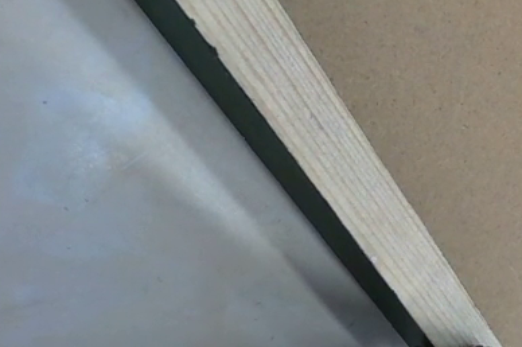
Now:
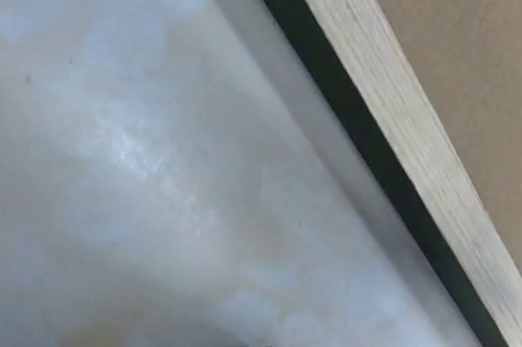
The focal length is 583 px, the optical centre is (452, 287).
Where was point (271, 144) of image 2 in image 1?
[235, 259]
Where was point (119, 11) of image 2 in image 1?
[49, 139]
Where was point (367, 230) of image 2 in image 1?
[348, 335]
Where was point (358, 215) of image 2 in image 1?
[337, 321]
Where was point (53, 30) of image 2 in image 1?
out of view
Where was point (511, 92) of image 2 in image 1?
[498, 172]
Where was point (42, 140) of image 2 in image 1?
out of view
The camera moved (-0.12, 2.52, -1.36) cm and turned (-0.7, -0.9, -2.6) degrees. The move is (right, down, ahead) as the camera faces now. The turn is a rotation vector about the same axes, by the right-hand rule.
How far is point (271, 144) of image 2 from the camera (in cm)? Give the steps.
Same point in image 1: (235, 259)
Lens distortion: small
With the camera's turn undone = (235, 259) rotated by (0.7, 0.9, 2.6) degrees = (247, 242)
Shift in y = 242 - 144 = 98 px
Pixels from centre = 242 - 287 = -45 px
Depth = (focal length * move down - pixels from centre * move ahead) / shift = (583 * 2.52 - (-45) * (-1.36)) / 98 = (1469.16 - 61.2) / 98 = 1407.96 / 98 = 14.4 cm
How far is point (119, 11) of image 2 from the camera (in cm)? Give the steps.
Same point in image 1: (49, 139)
Lens distortion: too large to triangulate
Estimated depth: about 11.7 cm
